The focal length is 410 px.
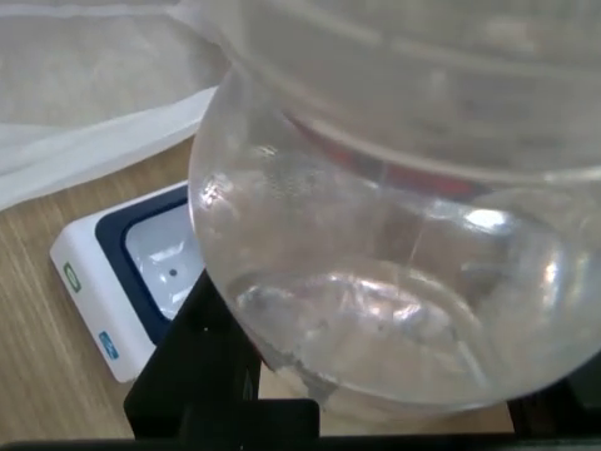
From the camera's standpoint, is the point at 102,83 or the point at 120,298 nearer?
the point at 120,298

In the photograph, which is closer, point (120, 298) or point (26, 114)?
point (120, 298)

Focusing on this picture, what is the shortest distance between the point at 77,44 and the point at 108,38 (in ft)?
0.08

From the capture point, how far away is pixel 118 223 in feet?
0.73

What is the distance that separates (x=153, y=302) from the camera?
8.68 inches

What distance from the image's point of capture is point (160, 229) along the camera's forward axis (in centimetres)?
23.2

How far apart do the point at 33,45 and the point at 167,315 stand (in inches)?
9.03

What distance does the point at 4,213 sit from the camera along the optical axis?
258 mm

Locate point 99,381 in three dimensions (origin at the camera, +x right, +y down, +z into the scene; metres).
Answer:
(-0.121, 0.094, 0.254)

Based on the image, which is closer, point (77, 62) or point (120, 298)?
point (120, 298)

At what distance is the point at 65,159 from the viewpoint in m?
0.23

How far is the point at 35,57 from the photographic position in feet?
0.99

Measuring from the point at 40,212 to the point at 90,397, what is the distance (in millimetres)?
119

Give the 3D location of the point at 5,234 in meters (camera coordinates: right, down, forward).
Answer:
(-0.175, 0.006, 0.255)

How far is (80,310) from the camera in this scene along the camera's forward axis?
250 mm

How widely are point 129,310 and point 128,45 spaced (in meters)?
0.23

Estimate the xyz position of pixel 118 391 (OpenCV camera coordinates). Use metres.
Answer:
(-0.111, 0.102, 0.257)

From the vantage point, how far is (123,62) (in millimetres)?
327

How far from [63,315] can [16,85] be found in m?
0.16

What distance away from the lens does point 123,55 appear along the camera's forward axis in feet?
1.08
